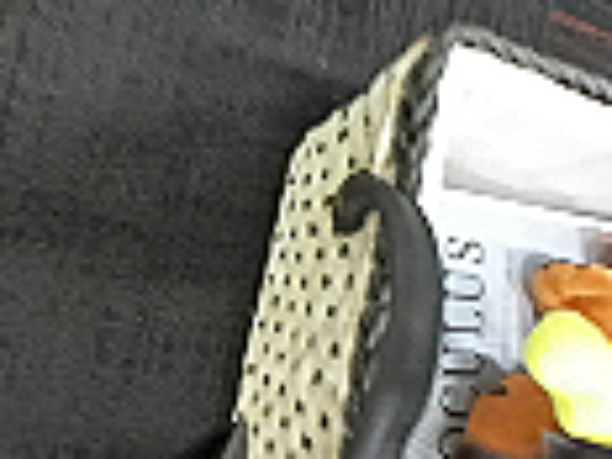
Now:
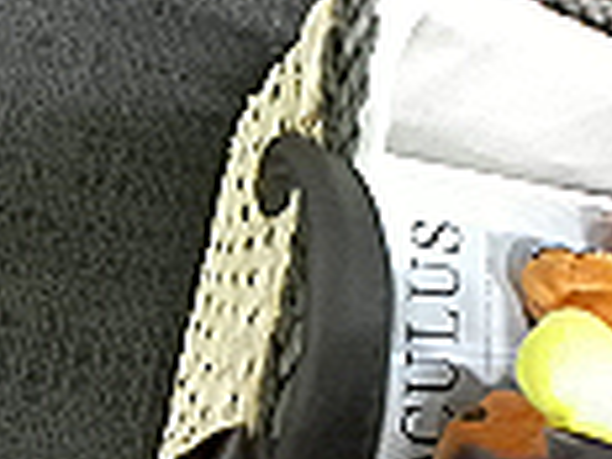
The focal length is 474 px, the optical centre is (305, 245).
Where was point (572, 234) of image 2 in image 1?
[572, 250]
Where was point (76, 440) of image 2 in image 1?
[161, 416]
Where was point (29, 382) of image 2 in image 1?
[126, 366]
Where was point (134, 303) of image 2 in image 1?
[208, 302]
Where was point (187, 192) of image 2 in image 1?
[251, 211]
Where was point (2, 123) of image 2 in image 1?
[103, 150]
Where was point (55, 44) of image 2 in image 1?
[143, 81]
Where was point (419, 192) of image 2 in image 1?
[451, 215]
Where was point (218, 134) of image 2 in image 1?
[276, 159]
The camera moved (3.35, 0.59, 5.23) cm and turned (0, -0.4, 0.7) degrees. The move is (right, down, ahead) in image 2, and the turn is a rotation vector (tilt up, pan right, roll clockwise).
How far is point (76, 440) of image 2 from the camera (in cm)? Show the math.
In image 1: (161, 416)
Lens distortion: small
With the camera's turn undone = (161, 416) rotated by (0, 0.4, -0.7) degrees = (167, 417)
Disparity in x = 167 - 76 = 91 px
Pixels from centre = 167 - 305 = -138 px
Depth = (focal length * move right - pixels from centre * move ahead) / disparity = (474 * 3.35 - (-138) * 5.23) / 91 = (1587.9 - (-721.74)) / 91 = 2309.64 / 91 = 25.4 cm
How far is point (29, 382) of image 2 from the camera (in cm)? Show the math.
In image 1: (126, 366)
Lens distortion: small
With the camera's turn undone = (126, 366) rotated by (0, 0.4, -0.7) degrees = (131, 368)
Disparity in x = 131 - 29 = 102 px
Pixels from centre = 131 - 305 = -174 px
Depth = (focal length * move right - pixels from centre * move ahead) / disparity = (474 * 3.35 - (-174) * 5.23) / 102 = (1587.9 - (-910.02)) / 102 = 2497.92 / 102 = 24.5 cm
